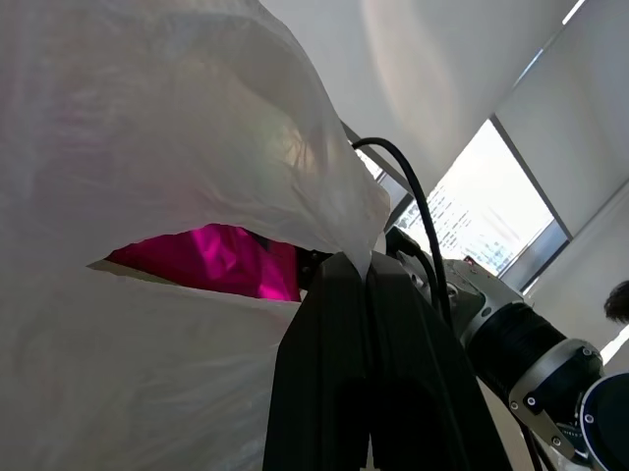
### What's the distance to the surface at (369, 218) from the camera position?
Around 3.7 inches.

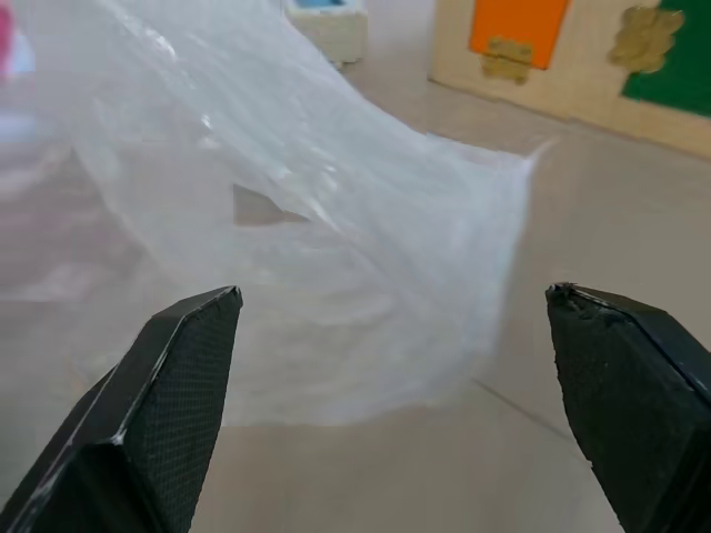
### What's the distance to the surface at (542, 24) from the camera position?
Around 8.6 inches.

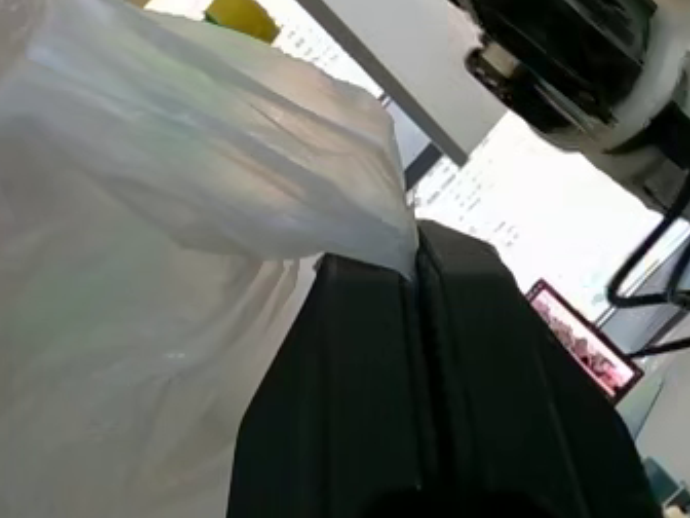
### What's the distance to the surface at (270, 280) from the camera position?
Around 5.0 inches.

